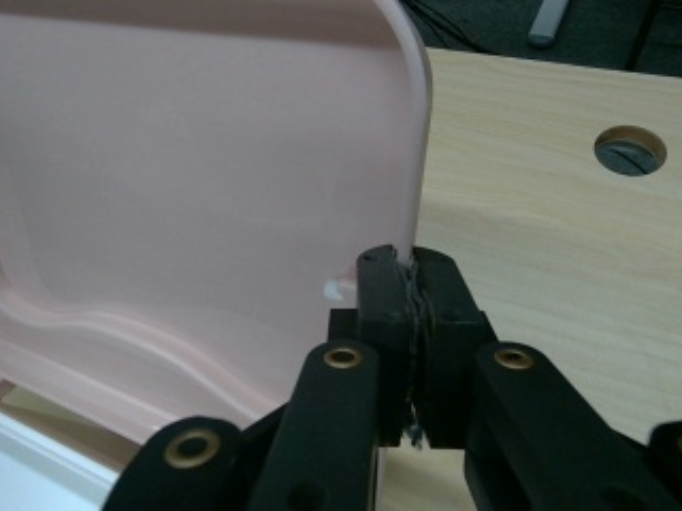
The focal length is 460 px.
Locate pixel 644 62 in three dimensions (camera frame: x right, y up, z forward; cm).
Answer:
(79.2, 50.3, 116.4)

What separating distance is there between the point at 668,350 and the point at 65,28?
0.34 meters

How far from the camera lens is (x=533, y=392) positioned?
0.205 feet

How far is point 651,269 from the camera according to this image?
289mm

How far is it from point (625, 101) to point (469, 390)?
1.235 feet

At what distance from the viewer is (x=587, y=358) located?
272 millimetres

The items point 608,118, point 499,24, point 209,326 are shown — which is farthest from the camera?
point 499,24

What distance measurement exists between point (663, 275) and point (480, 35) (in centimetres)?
126.6

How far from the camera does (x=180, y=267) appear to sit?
18.8 cm

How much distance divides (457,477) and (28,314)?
0.24m

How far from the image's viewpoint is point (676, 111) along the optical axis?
34.2 cm

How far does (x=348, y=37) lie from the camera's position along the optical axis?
0.11 meters

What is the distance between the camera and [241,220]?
0.17m

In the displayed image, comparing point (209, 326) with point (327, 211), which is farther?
point (209, 326)

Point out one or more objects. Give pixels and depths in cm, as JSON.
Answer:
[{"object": "lid", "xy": [154, 160], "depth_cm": 17.7}]

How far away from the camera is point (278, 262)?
0.17 meters

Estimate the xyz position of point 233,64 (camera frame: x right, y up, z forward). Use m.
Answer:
(-0.033, 0.059, 0.145)

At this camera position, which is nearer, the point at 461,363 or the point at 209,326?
the point at 461,363
